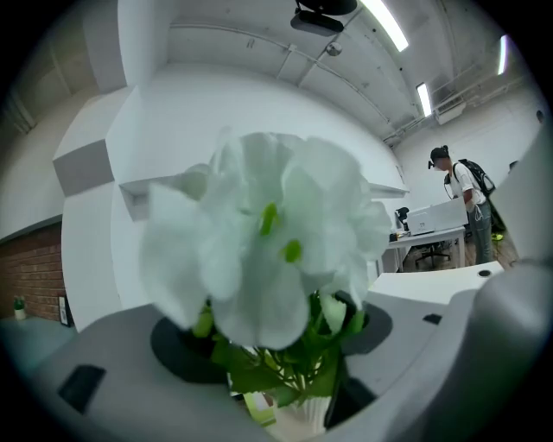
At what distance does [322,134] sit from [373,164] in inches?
45.18

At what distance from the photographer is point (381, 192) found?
1833 millimetres

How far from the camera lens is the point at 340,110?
5.639ft

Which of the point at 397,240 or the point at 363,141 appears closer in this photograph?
the point at 397,240

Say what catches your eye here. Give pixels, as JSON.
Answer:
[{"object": "person", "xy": [463, 194]}, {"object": "green stems", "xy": [294, 367]}]

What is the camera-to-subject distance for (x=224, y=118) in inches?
27.24

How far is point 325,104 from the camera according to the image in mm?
1513

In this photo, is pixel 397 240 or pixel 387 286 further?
pixel 397 240

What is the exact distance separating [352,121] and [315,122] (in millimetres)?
1467

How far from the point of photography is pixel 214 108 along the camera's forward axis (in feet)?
2.230

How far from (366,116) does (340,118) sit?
1.190m

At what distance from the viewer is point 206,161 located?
1.927 ft

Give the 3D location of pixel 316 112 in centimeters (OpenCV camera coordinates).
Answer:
(49.6, -131.3, 126.5)

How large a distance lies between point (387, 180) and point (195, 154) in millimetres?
2676

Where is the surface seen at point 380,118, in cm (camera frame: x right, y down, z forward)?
(236.4, -232.2, 199.6)

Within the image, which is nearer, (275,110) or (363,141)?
(275,110)

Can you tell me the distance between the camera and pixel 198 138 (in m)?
0.592

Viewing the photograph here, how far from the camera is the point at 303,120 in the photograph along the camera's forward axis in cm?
107.2
